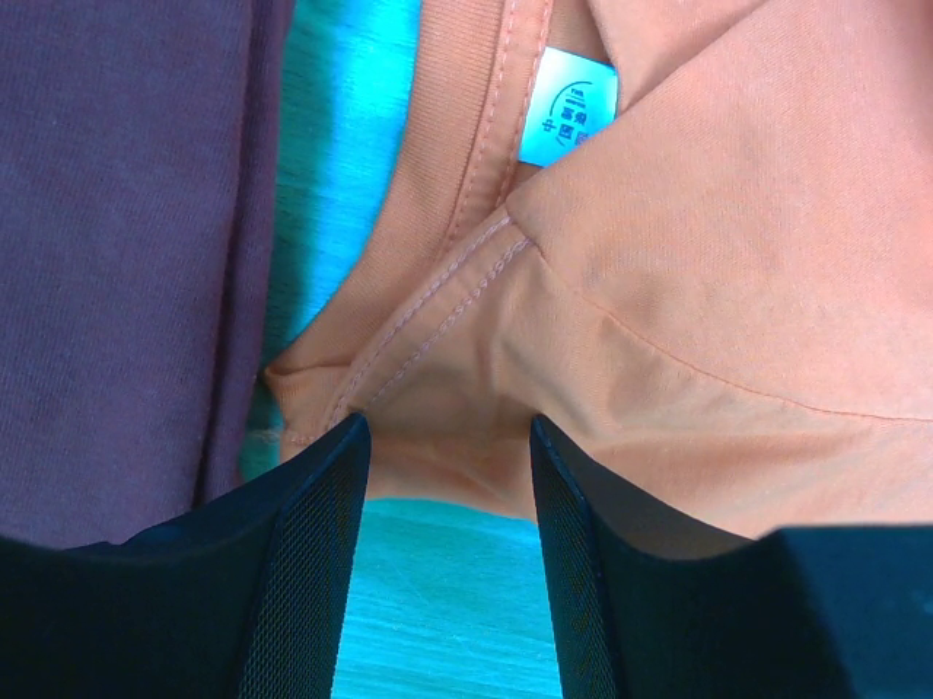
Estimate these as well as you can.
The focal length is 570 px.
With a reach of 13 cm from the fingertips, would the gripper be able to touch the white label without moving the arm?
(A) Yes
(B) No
A
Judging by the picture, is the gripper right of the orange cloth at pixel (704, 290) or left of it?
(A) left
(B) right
A
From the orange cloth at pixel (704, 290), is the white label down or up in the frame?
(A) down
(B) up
B
